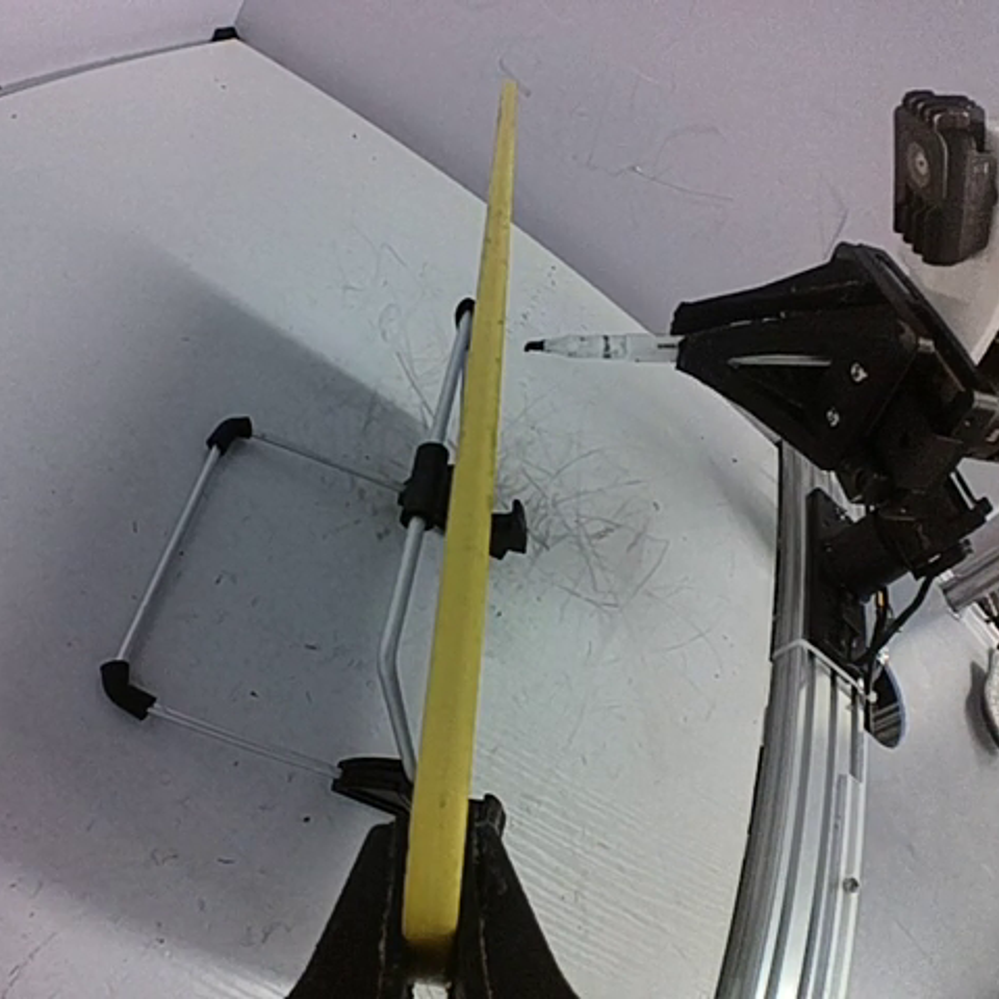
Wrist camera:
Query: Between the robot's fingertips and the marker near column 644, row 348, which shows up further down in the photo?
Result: The robot's fingertips.
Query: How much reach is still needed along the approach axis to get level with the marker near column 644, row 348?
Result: 169 millimeters.
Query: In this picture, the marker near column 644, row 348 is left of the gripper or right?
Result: Right.
